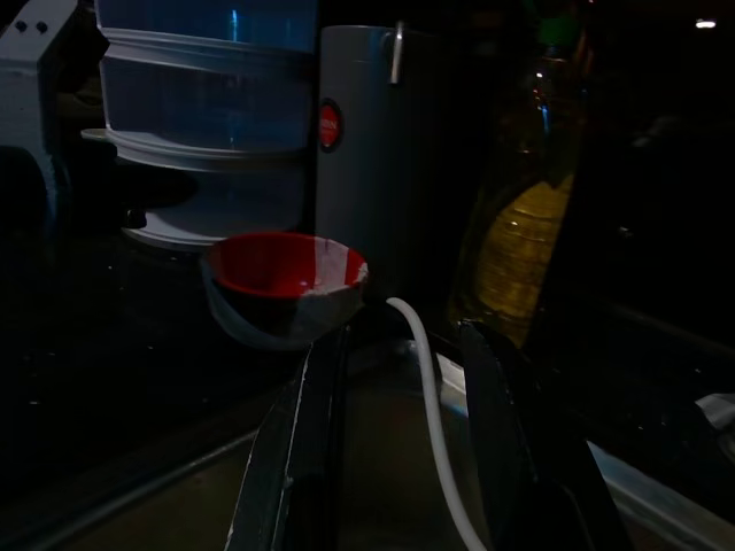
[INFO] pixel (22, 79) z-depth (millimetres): 240
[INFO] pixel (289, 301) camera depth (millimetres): 308
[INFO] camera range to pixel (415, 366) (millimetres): 403
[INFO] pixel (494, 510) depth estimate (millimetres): 75
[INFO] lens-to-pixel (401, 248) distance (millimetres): 424
